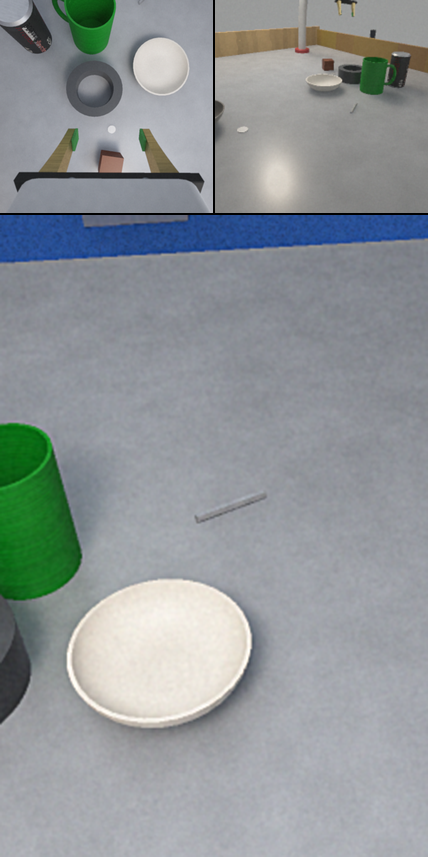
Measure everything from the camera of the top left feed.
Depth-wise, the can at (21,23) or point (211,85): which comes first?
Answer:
Looking at the can at (21,23) and point (211,85), the camera sits closer to the can at (21,23).
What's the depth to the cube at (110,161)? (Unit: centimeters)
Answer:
The cube at (110,161) sits 31.6 centimeters from the camera.
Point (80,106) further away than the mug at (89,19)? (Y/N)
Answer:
N.
